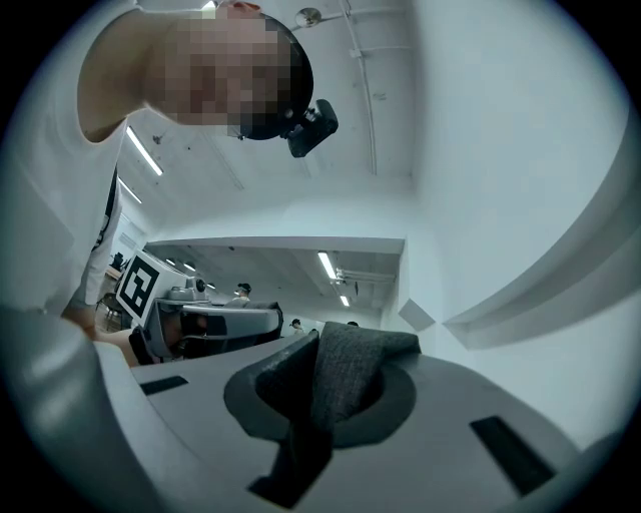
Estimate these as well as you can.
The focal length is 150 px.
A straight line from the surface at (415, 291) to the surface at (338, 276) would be 3.11 meters long.
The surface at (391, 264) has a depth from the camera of 3.36 meters.
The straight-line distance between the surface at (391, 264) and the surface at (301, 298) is 4.14 meters.
